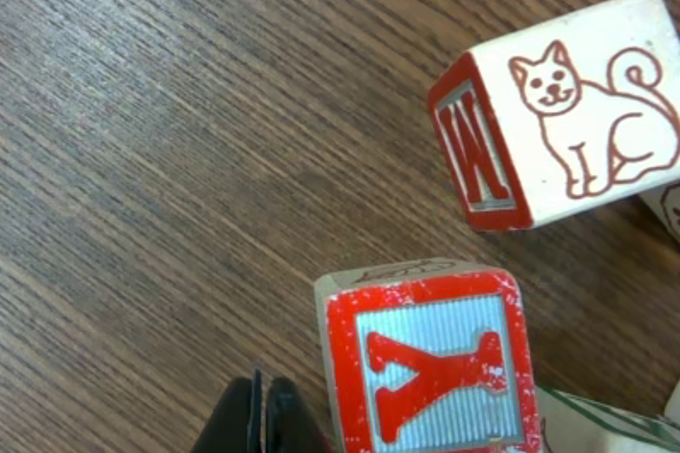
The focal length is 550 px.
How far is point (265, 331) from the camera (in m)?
0.114
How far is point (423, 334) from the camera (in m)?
0.083
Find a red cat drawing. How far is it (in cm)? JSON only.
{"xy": [575, 108], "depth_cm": 8.3}
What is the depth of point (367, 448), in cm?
8.2
